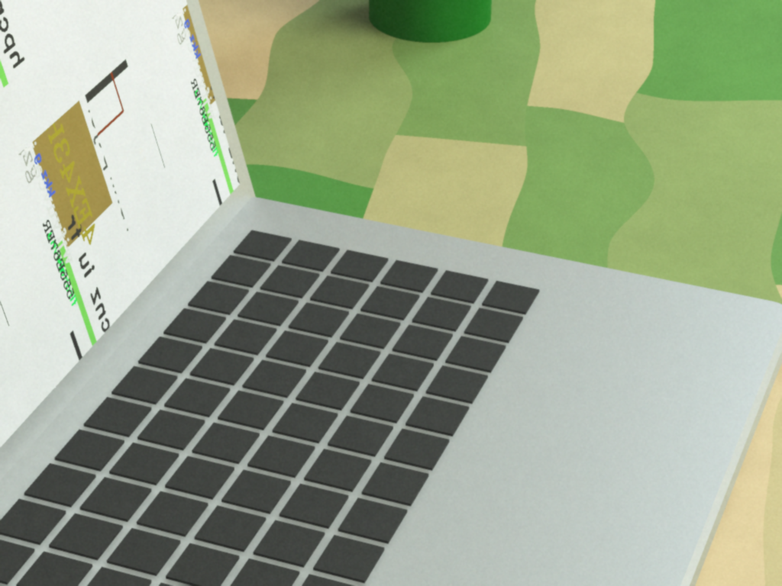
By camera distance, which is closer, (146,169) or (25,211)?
(25,211)

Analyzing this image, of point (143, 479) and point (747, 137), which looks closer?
point (143, 479)

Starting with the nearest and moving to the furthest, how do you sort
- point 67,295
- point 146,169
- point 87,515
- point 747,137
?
point 87,515 → point 67,295 → point 146,169 → point 747,137

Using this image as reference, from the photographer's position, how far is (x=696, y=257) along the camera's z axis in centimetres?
76.0

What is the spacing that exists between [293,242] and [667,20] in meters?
0.27

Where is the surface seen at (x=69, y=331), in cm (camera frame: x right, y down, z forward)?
(-10.4, 1.2, 65.7)

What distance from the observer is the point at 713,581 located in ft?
1.98

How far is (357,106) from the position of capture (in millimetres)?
861

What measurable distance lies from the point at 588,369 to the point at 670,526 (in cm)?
8.4

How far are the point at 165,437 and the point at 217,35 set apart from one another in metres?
0.32

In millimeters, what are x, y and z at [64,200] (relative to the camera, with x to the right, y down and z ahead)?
(-105, -30, 657)

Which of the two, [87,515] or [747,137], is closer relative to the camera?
[87,515]

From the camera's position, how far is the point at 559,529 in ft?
1.99

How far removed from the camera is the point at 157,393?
661mm

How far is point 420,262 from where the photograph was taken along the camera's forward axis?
0.73 meters

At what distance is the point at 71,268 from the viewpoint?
659 mm

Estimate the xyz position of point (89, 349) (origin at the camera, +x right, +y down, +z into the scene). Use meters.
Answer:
(-0.099, 0.018, 0.669)

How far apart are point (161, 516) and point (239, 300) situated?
12.1cm

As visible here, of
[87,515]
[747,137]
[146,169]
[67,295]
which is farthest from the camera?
[747,137]

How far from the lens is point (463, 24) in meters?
0.91

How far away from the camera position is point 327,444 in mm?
639

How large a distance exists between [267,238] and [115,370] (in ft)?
0.31

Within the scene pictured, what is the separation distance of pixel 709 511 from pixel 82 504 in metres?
0.19
